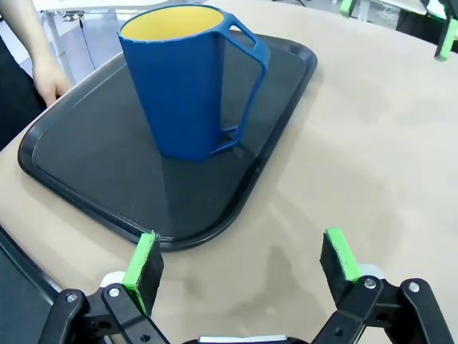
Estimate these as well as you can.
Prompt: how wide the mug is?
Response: 10.2 cm.

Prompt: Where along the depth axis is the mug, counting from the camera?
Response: 18.8 cm.

